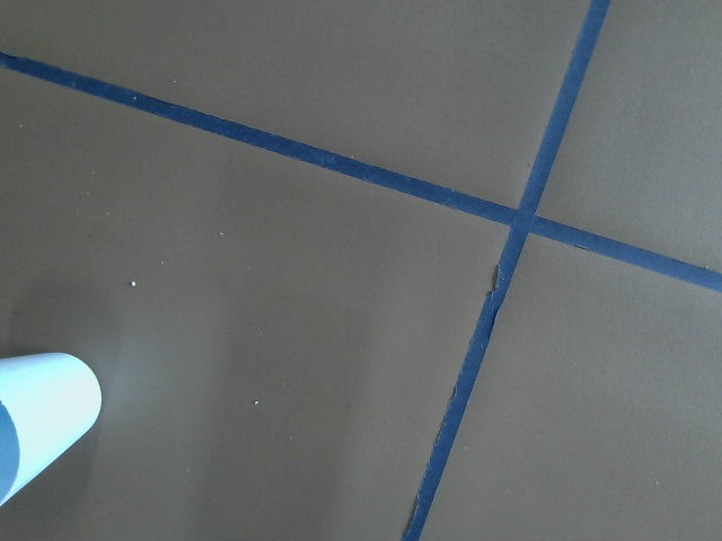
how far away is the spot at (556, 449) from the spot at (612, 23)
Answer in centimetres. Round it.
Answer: 25 cm
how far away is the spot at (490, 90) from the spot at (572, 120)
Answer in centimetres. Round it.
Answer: 5 cm
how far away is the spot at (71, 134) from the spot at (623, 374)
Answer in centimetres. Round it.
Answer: 36 cm
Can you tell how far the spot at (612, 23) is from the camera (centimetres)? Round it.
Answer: 29 cm
